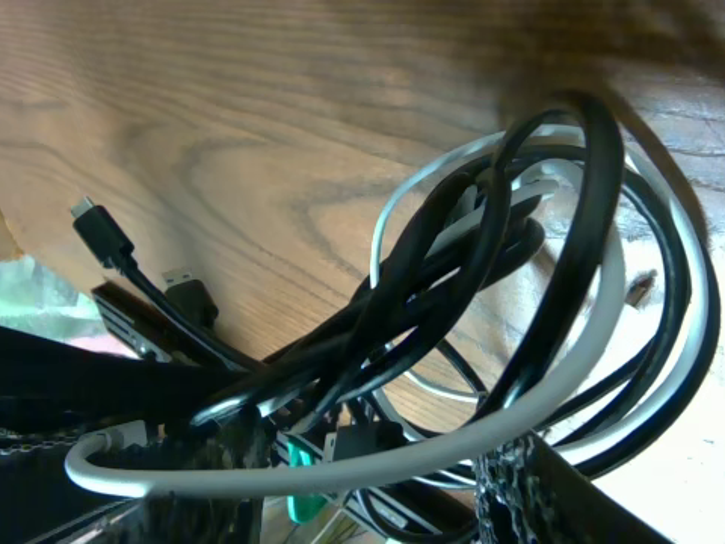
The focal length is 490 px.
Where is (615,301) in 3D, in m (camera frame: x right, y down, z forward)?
(0.047, 0.005, 0.091)

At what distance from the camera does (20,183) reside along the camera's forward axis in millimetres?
610

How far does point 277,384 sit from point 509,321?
13.2 cm

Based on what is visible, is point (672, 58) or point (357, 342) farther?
point (672, 58)

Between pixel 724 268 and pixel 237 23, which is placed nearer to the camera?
pixel 724 268

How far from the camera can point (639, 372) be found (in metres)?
0.159

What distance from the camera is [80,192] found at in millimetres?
477

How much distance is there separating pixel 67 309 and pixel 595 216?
1.004 m

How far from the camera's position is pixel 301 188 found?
25.4cm

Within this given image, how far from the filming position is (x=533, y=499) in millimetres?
63

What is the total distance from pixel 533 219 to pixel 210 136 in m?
0.201

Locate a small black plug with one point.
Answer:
(97,227)

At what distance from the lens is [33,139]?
49.6cm

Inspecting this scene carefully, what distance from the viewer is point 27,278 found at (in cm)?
83.2

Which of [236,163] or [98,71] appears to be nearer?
[236,163]

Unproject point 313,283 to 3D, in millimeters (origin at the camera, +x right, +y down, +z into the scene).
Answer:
(-29, 7, 286)

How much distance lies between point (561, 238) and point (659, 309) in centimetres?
3.9

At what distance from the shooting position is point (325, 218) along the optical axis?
252mm
